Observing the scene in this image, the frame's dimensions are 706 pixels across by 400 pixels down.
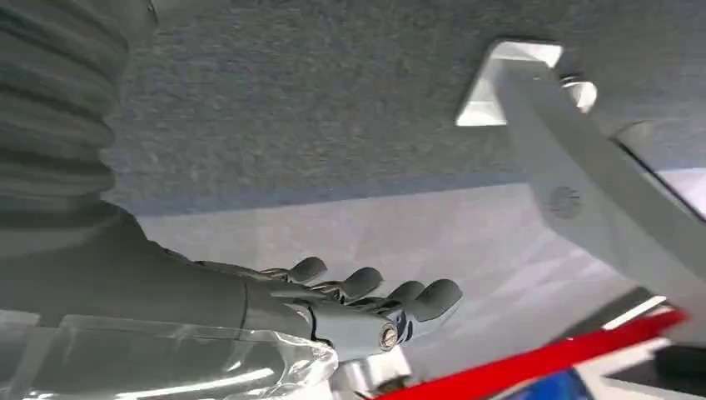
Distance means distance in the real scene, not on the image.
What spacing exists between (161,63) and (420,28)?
0.693 metres

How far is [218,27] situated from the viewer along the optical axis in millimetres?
832

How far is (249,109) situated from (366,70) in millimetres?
363

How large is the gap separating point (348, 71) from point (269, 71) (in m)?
0.230

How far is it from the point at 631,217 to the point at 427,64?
2.286 feet

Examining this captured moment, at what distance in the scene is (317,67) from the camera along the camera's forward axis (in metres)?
1.003

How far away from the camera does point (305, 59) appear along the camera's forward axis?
972 mm

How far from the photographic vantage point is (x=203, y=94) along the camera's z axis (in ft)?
3.086

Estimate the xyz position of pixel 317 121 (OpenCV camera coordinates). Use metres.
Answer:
(-0.115, -0.259, 1.150)

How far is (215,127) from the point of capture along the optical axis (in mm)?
1027

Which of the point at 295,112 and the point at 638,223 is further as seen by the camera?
the point at 295,112

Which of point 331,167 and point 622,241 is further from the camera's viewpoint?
point 331,167

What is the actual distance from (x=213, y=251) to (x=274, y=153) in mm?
541

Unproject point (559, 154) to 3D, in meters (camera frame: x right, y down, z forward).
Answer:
(0.564, -0.132, 0.983)

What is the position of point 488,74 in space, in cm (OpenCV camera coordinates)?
(45.7, -43.4, 121.7)

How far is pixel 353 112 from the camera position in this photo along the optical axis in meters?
1.171

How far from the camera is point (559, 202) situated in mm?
993

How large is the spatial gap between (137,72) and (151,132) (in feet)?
0.578

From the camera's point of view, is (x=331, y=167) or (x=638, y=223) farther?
(x=331, y=167)

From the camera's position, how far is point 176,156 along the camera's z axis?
105.5 centimetres

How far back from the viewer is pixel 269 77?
0.973m
